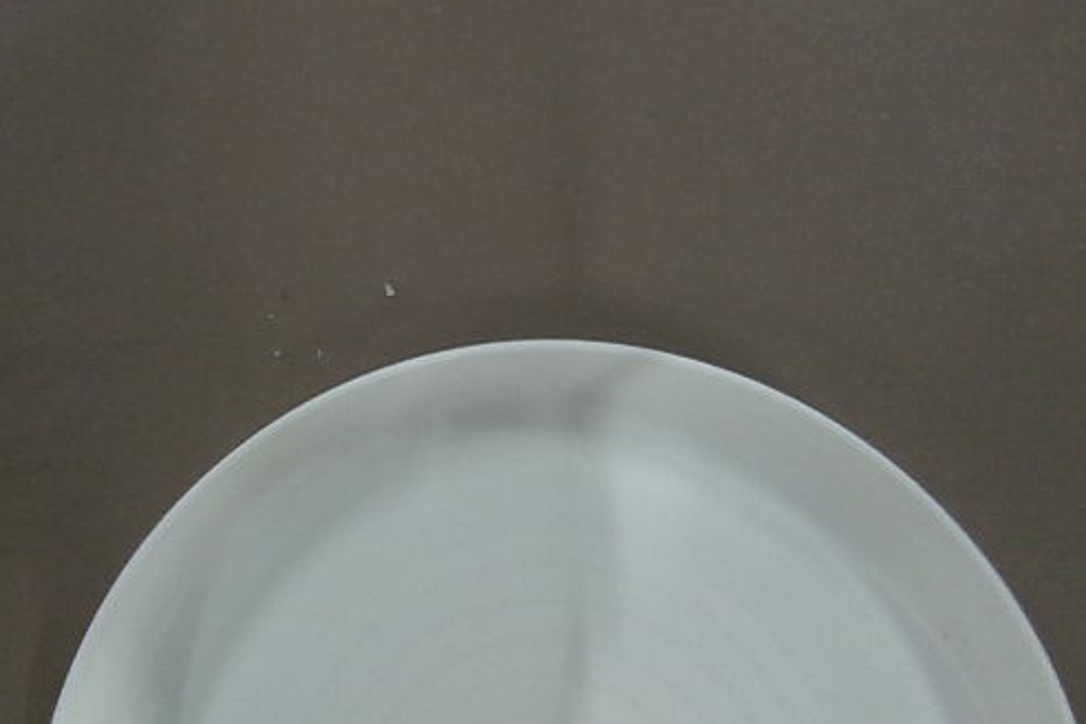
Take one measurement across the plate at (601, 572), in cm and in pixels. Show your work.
Actual span ≈ 16.1 cm
Edges: (104, 601), (1014, 601)
Apparent span = 1014 - 104 = 910 px
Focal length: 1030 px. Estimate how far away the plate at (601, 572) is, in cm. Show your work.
Distance from the camera = focal length * actual span / apparent span = 1030 * 16.1 / 910 = 18.2 cm
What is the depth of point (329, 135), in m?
0.21
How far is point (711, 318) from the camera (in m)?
0.20
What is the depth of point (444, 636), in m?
0.19
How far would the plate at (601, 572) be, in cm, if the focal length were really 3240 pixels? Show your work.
Distance from the camera = focal length * actual span / apparent span = 3240 * 16.1 / 910 = 57.3 cm
